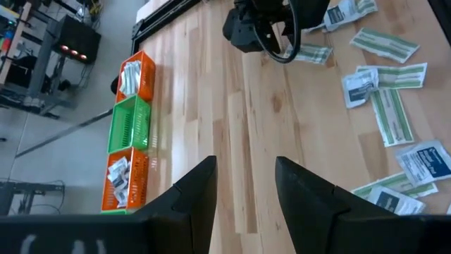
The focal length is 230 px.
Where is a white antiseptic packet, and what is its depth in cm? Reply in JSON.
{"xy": [423, 158], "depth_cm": 28.3}
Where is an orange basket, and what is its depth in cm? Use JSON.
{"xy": [148, 64], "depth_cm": 67.6}
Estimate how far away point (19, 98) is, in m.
3.06
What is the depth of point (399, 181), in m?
0.29
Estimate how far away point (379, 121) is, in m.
0.32
